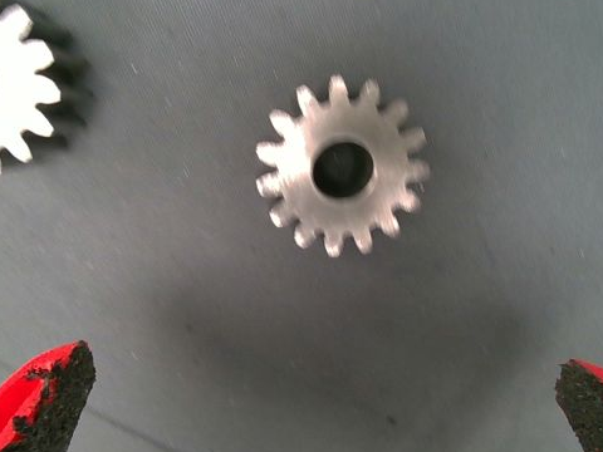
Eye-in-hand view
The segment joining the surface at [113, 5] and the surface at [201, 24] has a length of 0.022 m.
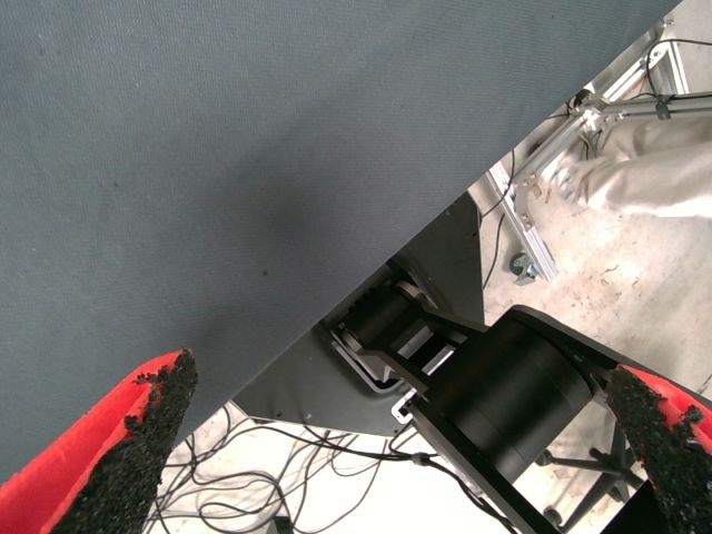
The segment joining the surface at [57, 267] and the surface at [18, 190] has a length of 0.023 m.
